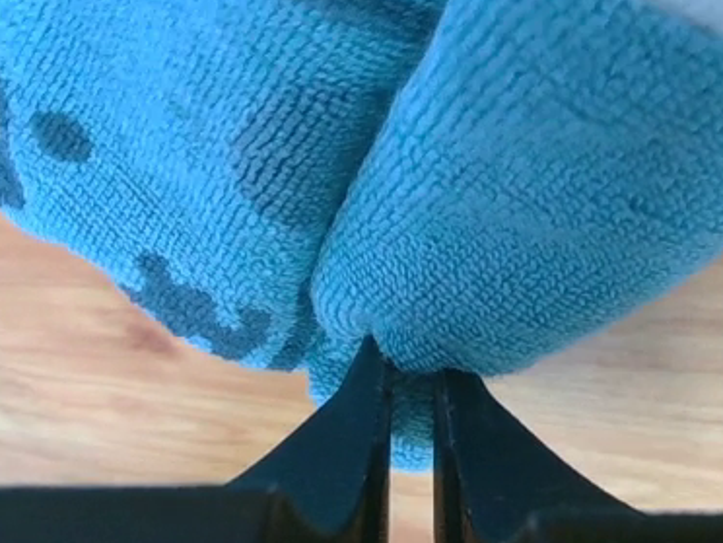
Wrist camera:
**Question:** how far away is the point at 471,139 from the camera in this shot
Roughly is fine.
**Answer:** 8 cm

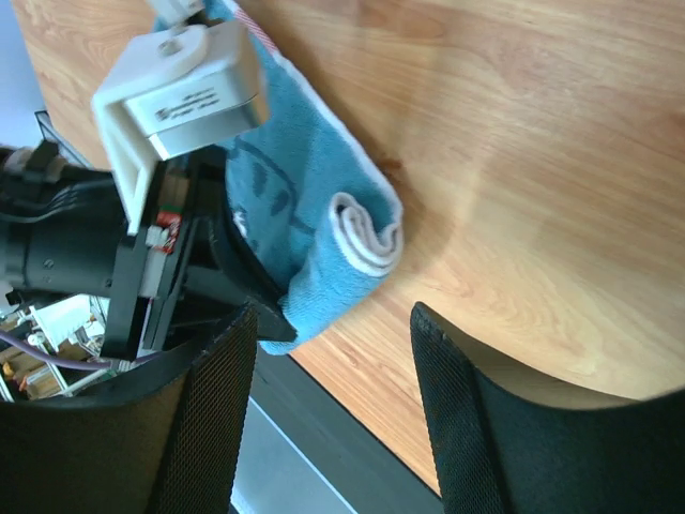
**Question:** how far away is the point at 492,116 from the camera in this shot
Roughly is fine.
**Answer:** 15 cm

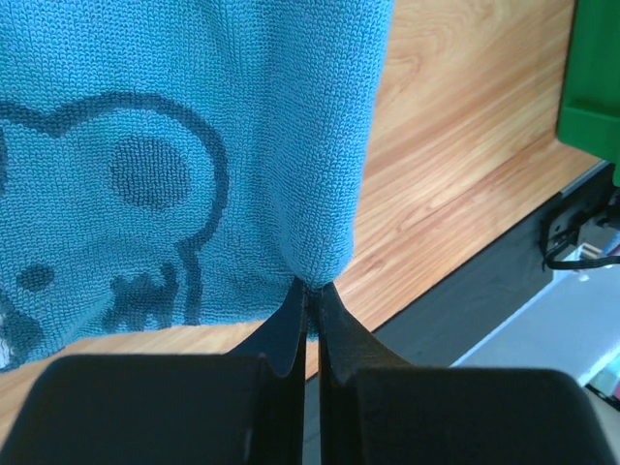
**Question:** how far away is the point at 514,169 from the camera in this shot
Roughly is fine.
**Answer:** 27 cm

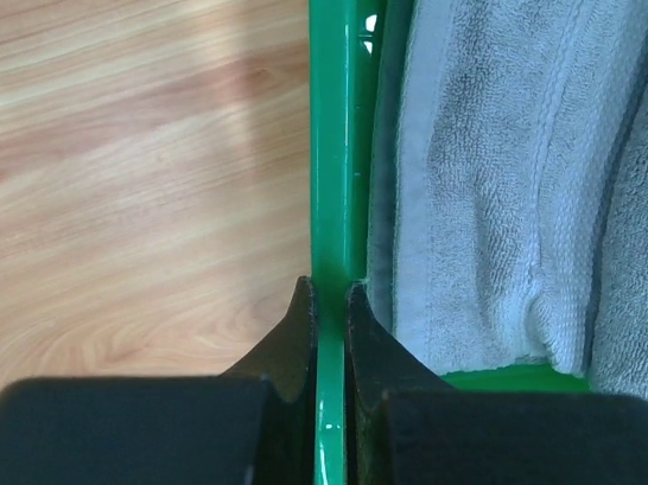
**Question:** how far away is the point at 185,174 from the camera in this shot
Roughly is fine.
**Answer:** 18 cm

